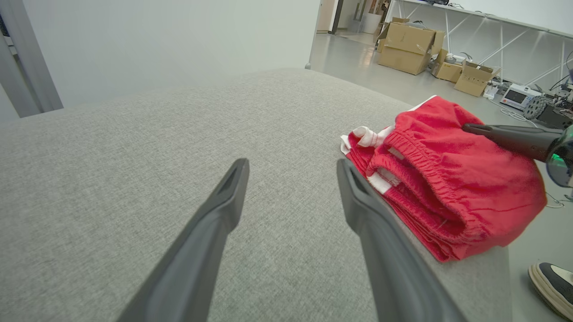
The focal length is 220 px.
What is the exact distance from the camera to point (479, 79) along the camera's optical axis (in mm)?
1867

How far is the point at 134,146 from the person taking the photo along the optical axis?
0.191 meters

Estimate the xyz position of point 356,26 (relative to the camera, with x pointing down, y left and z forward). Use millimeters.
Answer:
(-2489, -1352, 4168)

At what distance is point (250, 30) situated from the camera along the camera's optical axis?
73.1cm

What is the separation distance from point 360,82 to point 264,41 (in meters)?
1.285

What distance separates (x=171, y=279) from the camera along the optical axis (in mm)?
53

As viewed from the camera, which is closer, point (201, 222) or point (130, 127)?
point (201, 222)

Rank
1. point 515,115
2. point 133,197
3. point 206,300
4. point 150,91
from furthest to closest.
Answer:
point 515,115 > point 150,91 > point 133,197 > point 206,300

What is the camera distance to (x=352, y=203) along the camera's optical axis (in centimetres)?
8.5

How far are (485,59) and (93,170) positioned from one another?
339.6 cm

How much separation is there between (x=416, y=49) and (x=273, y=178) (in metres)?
2.533

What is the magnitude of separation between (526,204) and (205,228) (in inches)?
9.67

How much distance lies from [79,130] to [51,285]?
0.160 m

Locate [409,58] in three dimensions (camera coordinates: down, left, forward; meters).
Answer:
(-0.971, -1.253, 2.177)

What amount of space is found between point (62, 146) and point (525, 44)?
3501 millimetres

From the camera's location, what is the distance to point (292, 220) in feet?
0.515

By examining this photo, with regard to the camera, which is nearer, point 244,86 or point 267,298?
point 267,298

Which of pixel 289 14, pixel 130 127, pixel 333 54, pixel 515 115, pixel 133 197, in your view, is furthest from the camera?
pixel 333 54

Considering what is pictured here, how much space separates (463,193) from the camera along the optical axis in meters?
0.170

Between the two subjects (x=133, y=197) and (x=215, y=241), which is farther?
(x=133, y=197)

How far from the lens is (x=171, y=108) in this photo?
0.264 meters

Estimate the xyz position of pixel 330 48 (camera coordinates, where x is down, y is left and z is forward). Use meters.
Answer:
(-1.369, -0.568, 2.809)

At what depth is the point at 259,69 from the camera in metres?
0.849
